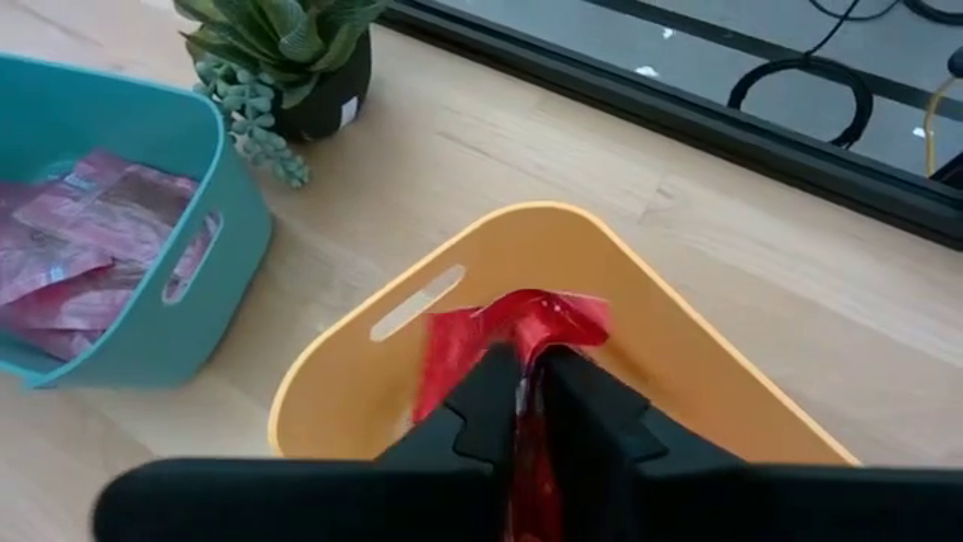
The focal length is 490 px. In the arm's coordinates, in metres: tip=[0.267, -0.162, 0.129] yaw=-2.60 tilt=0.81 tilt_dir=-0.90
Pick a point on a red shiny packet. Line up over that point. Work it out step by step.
Red shiny packet: at (536, 318)
Going straight down, the gripper lands at: (547, 435)
Error right in the image ≈ 0.001 m
Error up in the image ≈ 0.007 m
Image right, in the arm's axes = (cos(yaw), sin(yaw)) = (cos(-2.60), sin(-2.60)) = (-0.857, -0.516)
Image up, in the arm's axes = (-sin(yaw), cos(yaw)) = (0.516, -0.857)
Move = error right × image right + error up × image up = 0.001 × (-0.857, -0.516) + 0.007 × (0.516, -0.857) = (0.003, -0.007) m
Goal = tip + move = (0.267, -0.162) + (0.003, -0.007) = (0.270, -0.169) m
Distance to move = √(0.003² + (-0.007)²) = 0.008 m
Already lined up (within 0.02 m)? 0.008 < 0.02, so yes
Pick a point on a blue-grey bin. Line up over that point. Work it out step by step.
Blue-grey bin: at (75, 110)
Going straight down, the gripper lands at: (547, 435)
Error right in the image ≈ -0.257 m
Error up in the image ≈ 0.171 m
Image right, in the arm's axes = (cos(yaw), sin(yaw)) = (cos(-2.60), sin(-2.60)) = (-0.857, -0.516)
Image up, in the arm's axes = (-sin(yaw), cos(yaw)) = (0.516, -0.857)
Move = error right × image right + error up × image up = -0.257 × (-0.857, -0.516) + 0.171 × (0.516, -0.857) = (0.308, -0.014) m
Goal = tip + move = (0.267, -0.162) + (0.308, -0.014) = (0.575, -0.176) m
Distance to move = √(0.308² + (-0.014)²) = 0.308 m
Already lined up (within 0.02 m)? 0.308 ≥ 0.02, so no
